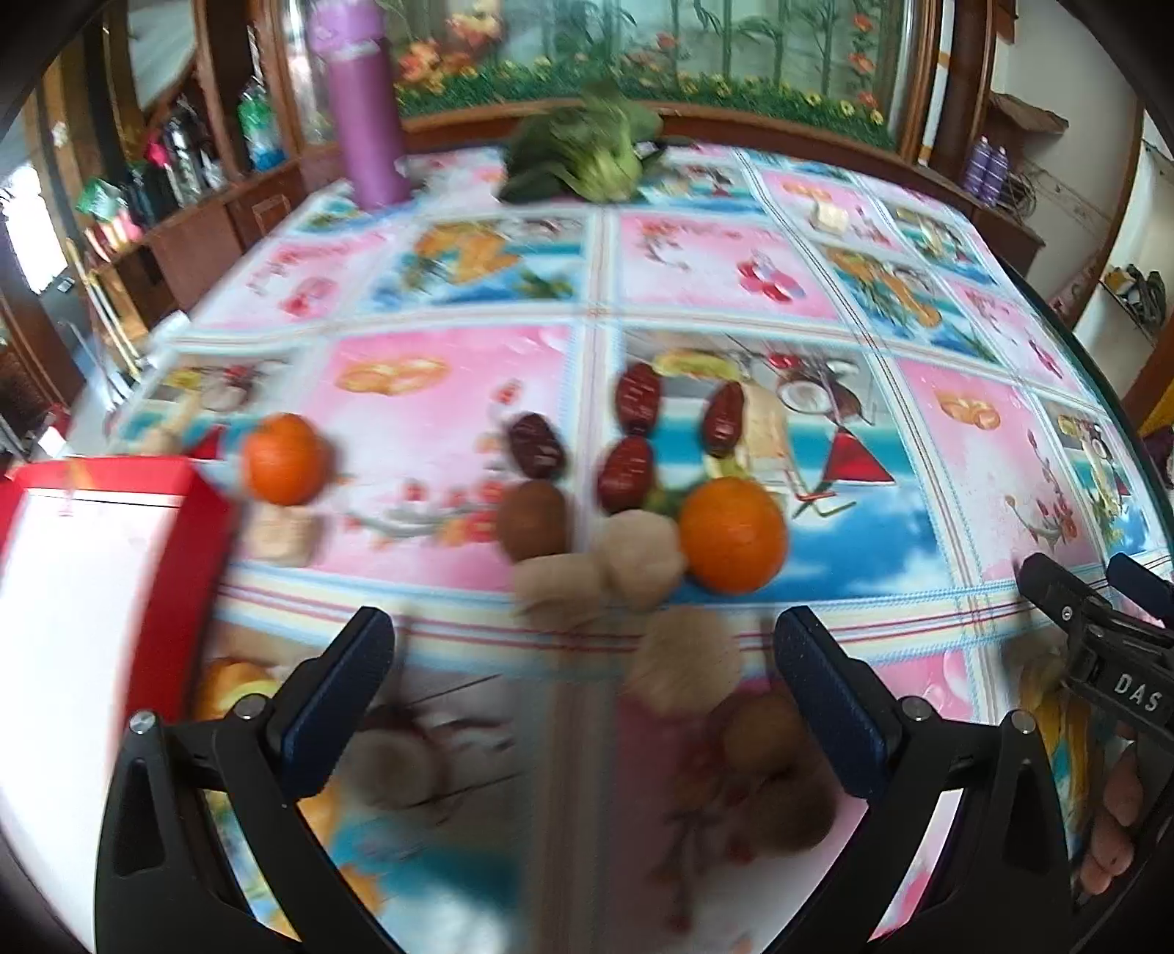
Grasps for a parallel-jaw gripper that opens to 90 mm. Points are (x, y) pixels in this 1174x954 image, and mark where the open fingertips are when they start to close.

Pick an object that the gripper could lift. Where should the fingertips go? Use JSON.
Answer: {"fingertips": [[492, 581], [790, 547]]}

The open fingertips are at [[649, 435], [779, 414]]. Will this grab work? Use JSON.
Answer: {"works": false, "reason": "blocked"}

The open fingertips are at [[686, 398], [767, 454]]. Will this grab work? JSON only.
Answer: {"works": true}

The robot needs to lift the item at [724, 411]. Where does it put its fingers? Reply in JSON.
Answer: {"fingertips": [[677, 470], [754, 385]]}

